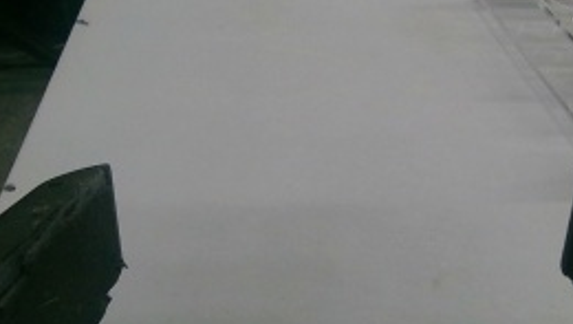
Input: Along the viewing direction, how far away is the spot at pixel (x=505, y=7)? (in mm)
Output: 300 millimetres.
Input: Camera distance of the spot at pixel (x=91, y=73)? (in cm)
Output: 23.1 centimetres.
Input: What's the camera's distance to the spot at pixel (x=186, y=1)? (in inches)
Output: 11.3 inches.
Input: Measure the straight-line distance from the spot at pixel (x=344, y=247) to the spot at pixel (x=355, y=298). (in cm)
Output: 2.0 centimetres.
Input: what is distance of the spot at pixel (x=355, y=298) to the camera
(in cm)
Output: 15.2 centimetres.
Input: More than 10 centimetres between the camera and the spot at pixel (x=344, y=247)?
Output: Yes.
